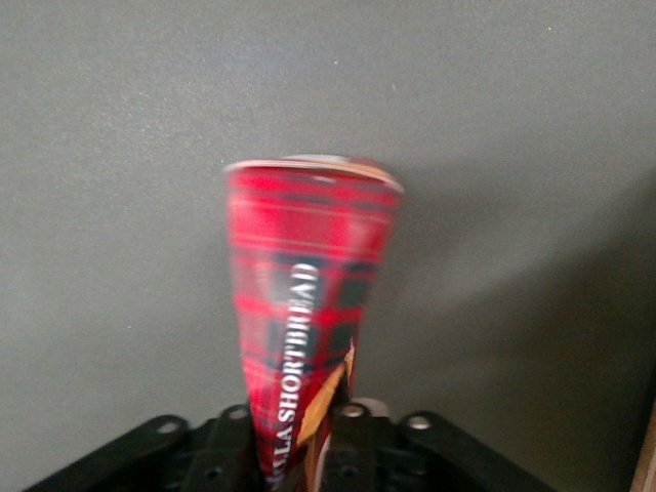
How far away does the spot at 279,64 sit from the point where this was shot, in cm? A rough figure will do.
17 centimeters
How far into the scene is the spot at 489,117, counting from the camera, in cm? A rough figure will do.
17 centimeters
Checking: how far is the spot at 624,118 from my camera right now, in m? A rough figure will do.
0.17 meters
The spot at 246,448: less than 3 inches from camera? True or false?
false
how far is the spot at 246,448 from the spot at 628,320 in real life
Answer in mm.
196 millimeters
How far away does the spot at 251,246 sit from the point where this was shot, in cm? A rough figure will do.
10 centimeters
